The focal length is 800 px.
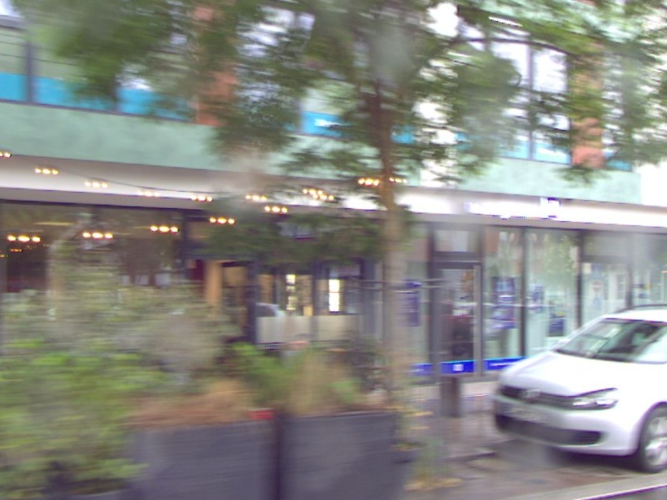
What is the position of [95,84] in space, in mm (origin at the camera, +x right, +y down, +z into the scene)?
(-1986, -1316, 6602)

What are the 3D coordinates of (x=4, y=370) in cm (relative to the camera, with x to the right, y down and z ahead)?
(-188, 66, 441)

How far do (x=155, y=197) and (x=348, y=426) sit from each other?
6807 mm

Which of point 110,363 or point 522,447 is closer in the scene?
point 110,363

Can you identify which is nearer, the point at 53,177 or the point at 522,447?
the point at 522,447

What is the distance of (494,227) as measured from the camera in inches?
673

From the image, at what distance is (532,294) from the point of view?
16888 millimetres

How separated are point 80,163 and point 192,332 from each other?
5263 mm

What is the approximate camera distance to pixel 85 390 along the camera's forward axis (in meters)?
4.83

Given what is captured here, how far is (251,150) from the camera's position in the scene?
5.87m

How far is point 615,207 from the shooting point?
16.3 meters

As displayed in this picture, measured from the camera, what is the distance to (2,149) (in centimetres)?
948

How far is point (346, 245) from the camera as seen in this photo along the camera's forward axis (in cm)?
969

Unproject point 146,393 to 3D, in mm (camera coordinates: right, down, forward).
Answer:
(-1272, 942, 5324)

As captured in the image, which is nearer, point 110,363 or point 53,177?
point 110,363

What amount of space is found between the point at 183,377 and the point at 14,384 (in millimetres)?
2355

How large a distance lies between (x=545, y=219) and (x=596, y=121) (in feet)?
26.8

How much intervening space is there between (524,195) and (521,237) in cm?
256

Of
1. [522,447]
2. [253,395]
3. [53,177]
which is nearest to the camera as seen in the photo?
[253,395]

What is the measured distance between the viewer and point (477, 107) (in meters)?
9.31

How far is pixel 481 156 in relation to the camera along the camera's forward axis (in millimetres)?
9536

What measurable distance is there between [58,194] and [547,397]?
7.06 m

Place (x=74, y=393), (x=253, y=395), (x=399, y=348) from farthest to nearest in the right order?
(x=399, y=348) → (x=253, y=395) → (x=74, y=393)
